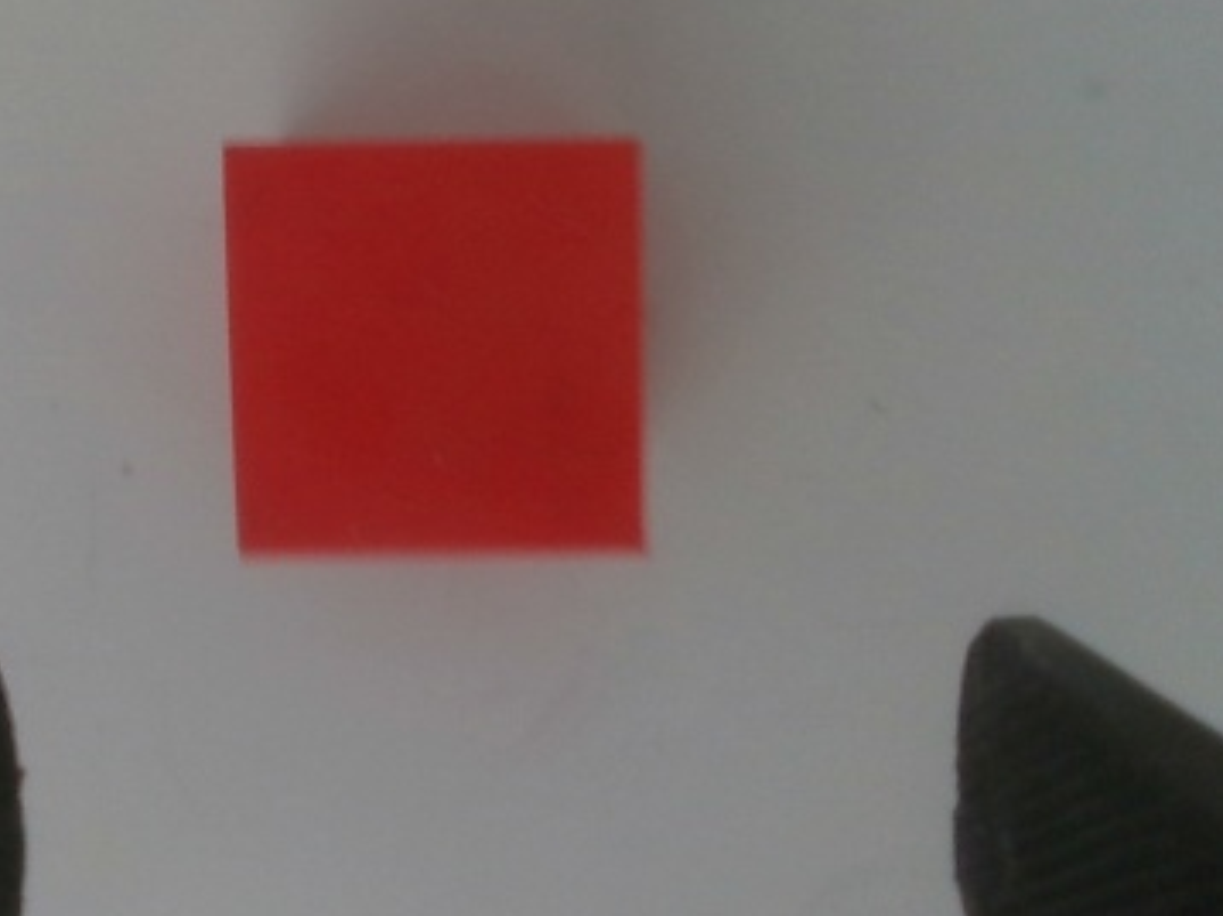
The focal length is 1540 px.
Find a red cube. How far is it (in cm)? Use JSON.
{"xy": [438, 346], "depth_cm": 17.7}
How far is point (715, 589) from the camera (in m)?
0.235
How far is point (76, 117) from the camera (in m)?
0.229
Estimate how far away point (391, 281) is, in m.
0.176
